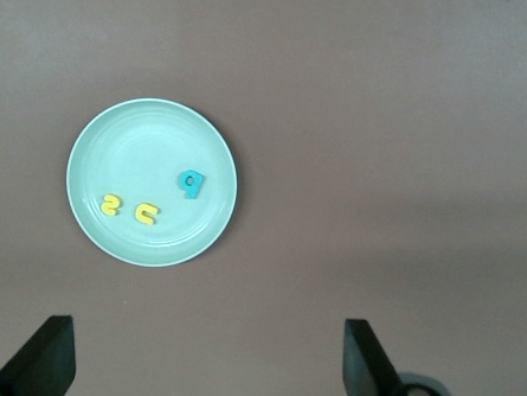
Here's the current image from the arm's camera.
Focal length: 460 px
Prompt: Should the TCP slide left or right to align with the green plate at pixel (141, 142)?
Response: Left

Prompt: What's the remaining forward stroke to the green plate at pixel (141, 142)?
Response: 388 millimeters

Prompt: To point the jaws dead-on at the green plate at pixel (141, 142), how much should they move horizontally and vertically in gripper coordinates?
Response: Left by 106 millimeters, then up by 38 millimeters

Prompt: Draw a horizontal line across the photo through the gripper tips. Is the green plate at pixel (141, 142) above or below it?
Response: Above

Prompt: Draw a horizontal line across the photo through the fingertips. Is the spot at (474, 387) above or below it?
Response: Below

